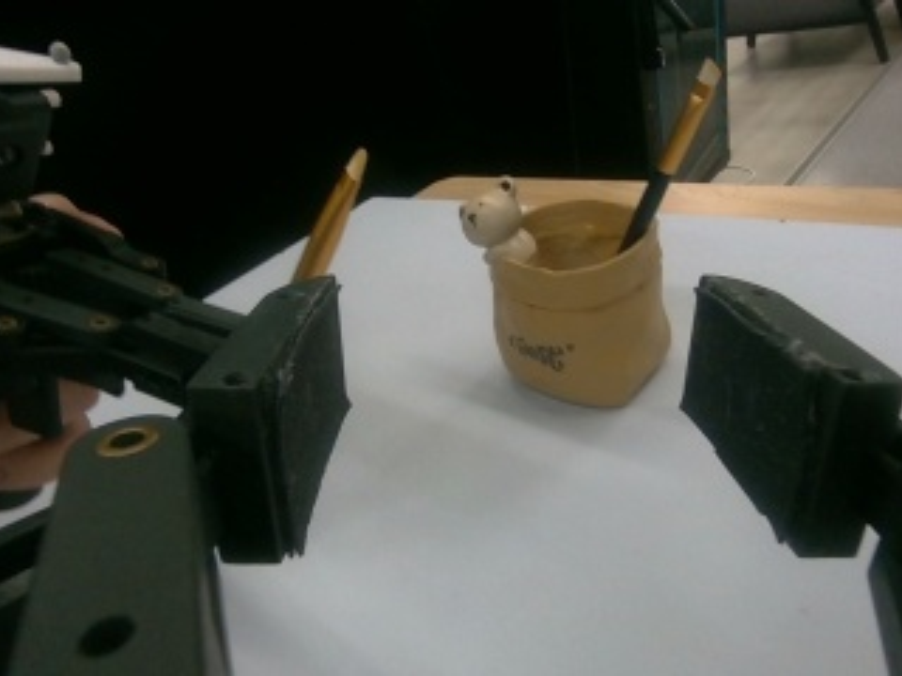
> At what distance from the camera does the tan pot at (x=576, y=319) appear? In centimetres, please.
26.0 centimetres.
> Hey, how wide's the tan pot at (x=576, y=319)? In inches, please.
3.0 inches.
